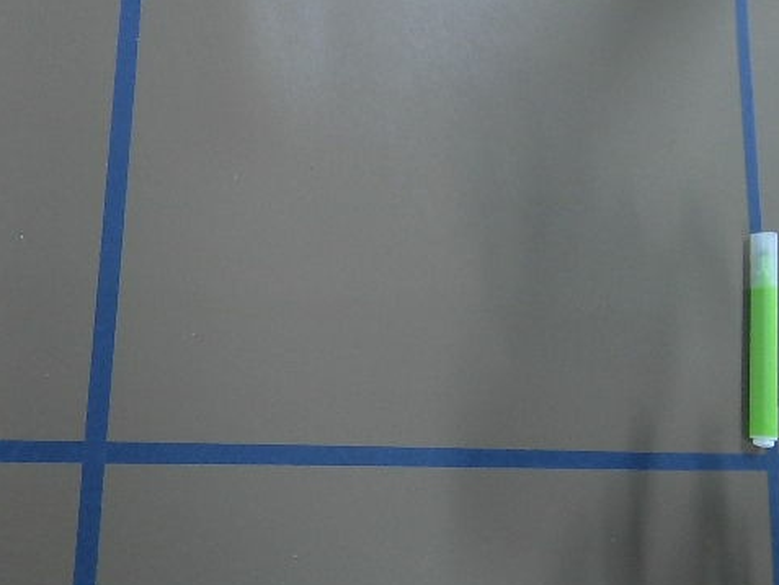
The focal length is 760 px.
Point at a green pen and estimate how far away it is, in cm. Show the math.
Position in the image: (765, 428)
Endpoints: (763, 232), (763, 446)
Size in the image = 446 - 232 = 214 px
Actual size: about 13.4 cm
Distance = focal length * actual size / size in the image = 760 * 13.4 / 214 = 47.6 cm
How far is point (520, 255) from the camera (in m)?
0.44
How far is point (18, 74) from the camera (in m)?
0.37
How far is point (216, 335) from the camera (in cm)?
38.3
